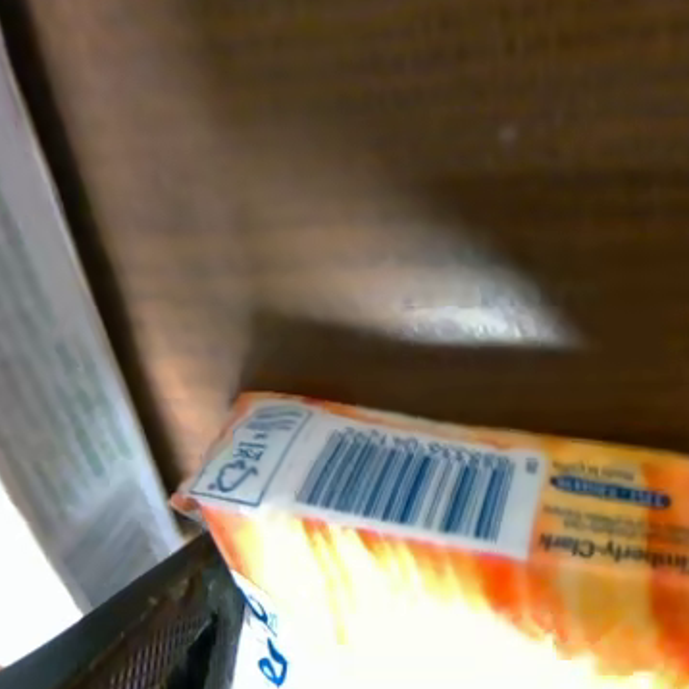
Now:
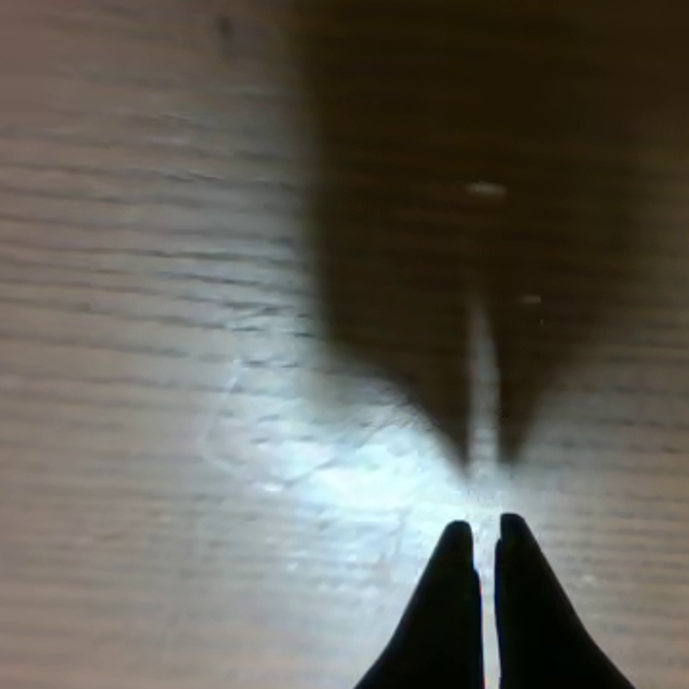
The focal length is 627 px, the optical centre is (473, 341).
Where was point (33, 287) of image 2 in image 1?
[342, 197]
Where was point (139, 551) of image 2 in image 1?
hidden
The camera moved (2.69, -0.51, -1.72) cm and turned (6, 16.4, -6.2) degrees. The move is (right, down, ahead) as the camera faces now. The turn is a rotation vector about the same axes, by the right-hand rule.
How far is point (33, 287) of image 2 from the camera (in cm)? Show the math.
Same point in image 1: (342, 197)
Lens distortion: small
Without the rotation = (342, 197) rotated by (-6, -16.4, 6.2) degrees = (157, 229)
Disparity in x = 157 - 33 = 124 px
Pixels from centre = 157 - 473 = -316 px
Depth = (focal length × move right - pixels from centre × move ahead) / disparity = (627 × 2.69 - (-316) × (-1.72)) / 124 = (1686.63 - 543.52) / 124 = 1143.11 / 124 = 9.2 cm
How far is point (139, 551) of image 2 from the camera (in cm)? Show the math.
Same point in image 1: hidden, so can't triangulate
Estimated depth ≈ 11.0 cm
